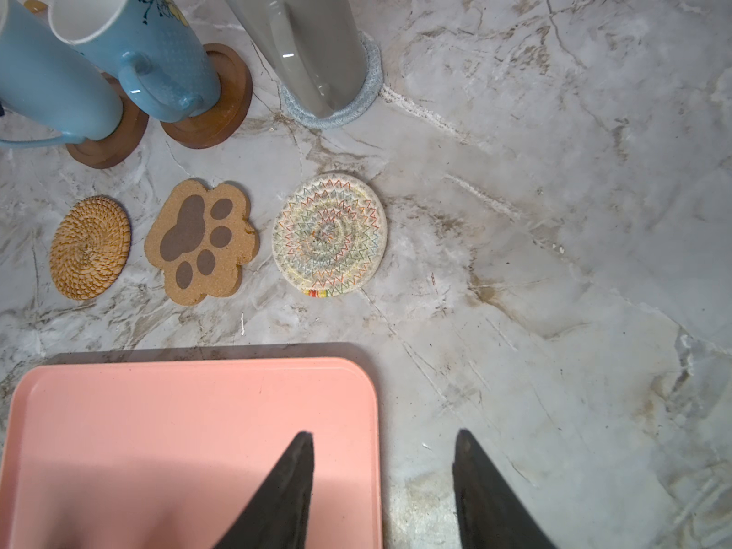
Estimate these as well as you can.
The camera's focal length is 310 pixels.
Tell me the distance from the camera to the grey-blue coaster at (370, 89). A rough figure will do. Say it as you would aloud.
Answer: Twenty-eight centimetres.
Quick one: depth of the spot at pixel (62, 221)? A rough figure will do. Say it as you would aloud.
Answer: Thirty-seven centimetres.
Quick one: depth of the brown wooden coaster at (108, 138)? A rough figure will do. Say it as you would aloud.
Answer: Thirty-six centimetres.
